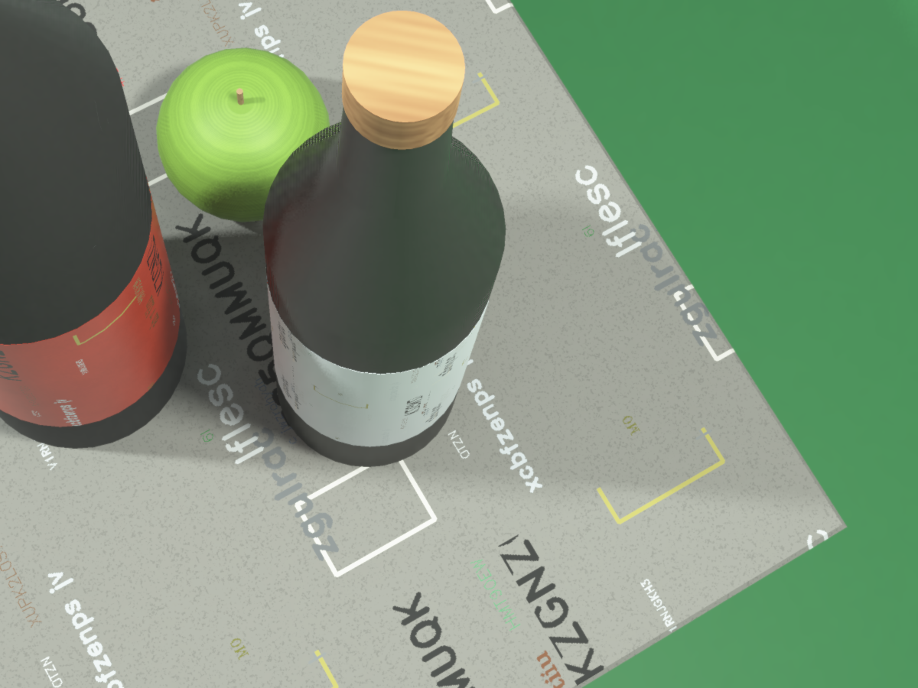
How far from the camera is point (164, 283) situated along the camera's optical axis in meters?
0.588

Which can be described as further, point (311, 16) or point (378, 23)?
point (311, 16)

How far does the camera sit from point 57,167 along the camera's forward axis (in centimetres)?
44.3

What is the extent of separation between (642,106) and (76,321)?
1061mm

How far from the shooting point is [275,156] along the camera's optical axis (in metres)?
0.652

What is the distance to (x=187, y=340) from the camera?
68.9cm

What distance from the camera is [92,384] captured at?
1.931 ft

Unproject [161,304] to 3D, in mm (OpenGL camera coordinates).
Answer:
(-107, 14, -591)

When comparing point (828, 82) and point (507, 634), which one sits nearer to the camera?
point (507, 634)

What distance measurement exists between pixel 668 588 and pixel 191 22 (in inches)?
12.71

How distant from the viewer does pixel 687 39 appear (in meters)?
1.542

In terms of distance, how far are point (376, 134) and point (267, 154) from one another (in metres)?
0.249

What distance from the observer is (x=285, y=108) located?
654mm

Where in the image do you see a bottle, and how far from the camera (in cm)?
(381, 251), 47.0 cm

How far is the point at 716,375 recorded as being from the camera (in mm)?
704

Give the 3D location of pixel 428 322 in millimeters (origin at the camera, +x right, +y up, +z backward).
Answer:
(-9, 6, -499)

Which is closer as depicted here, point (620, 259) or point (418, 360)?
point (418, 360)
